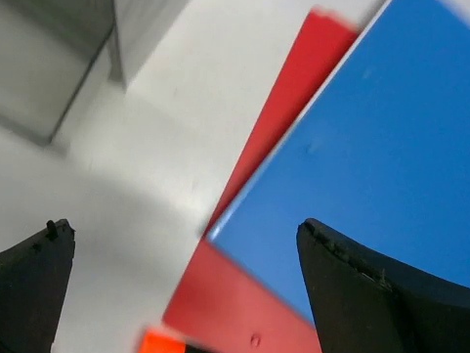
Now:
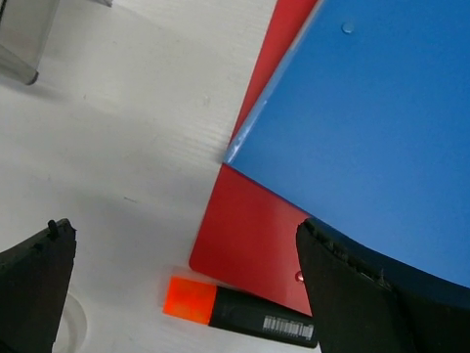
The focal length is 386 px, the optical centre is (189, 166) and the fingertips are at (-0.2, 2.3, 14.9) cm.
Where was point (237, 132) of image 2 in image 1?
[220, 216]
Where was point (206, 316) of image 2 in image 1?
out of view
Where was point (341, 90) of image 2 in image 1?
[303, 197]
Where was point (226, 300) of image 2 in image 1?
out of view
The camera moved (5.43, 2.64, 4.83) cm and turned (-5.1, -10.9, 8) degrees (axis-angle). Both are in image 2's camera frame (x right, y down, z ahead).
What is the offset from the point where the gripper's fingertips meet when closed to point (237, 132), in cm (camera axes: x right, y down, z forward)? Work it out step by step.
Same point in image 1: (220, 216)
Lens distortion: small
Corrected for the turn = (220, 216) rotated by (5.1, 10.9, -8) degrees = (300, 172)
Parallax in x = 300 - 237 = 63 px
Pixels from centre = 300 - 189 = 111 px
Depth = (focal length * move right - pixels from centre * move ahead) / parallax = (386 * 5.43 - 111 * 4.83) / 63 = (2095.98 - 536.13) / 63 = 1559.85 / 63 = 24.8 cm
Right of the camera = (x - centre x) * depth / focal length = (237 - 189) * 24.8 / 386 = 3.1 cm
Down from the camera = (y - centre y) * depth / focal length = (132 - 166) * 24.8 / 386 = -2.2 cm
Offset = (right, down, depth) - fingertips = (3.1, -2.2, 24.8) - (-0.2, 2.3, 14.9) = (3.3, -4.5, 9.9) cm
Between the fingers? no
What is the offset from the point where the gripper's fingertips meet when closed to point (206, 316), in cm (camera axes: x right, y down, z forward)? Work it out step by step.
Same point in image 1: out of view, so can't triangulate
Depth by eye ≈ 25.1 cm
Right of the camera = (x - centre x) * depth / focal length = (206 - 189) * 25.1 / 386 = 1.1 cm
Down from the camera = (y - centre y) * depth / focal length = (316 - 166) * 25.1 / 386 = 9.8 cm
Offset = (right, down, depth) - fingertips = (1.1, 9.8, 25.1) - (-0.2, 2.3, 14.9) = (1.3, 7.5, 10.2) cm
Between the fingers? no
